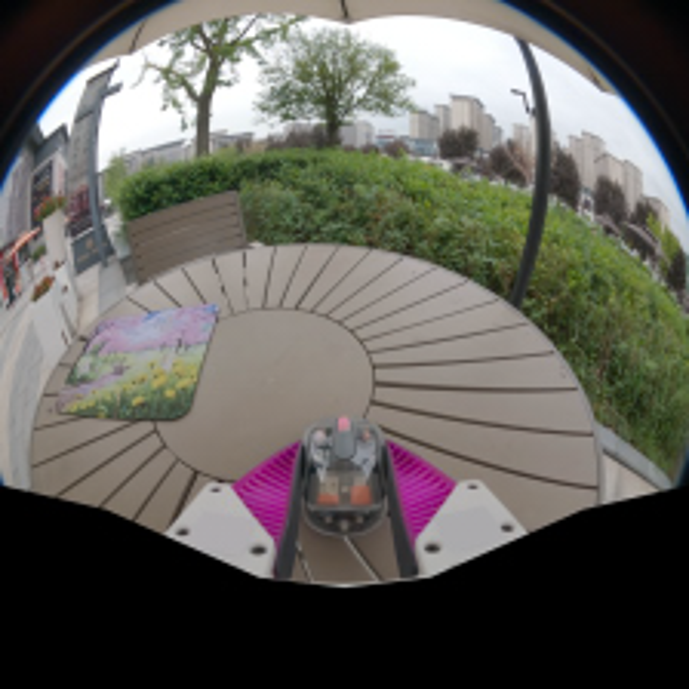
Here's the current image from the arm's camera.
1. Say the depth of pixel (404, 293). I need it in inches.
The camera is separated from pixel (404, 293) by 16.7 in.
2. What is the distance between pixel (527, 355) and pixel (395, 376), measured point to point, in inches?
The distance of pixel (527, 355) from pixel (395, 376) is about 8.0 in.
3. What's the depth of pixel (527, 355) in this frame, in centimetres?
The depth of pixel (527, 355) is 31.0 cm.
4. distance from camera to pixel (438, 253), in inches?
Pixel (438, 253) lies at roughly 64.2 in from the camera.
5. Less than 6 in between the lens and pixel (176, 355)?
No.
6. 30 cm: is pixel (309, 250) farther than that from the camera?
Yes.
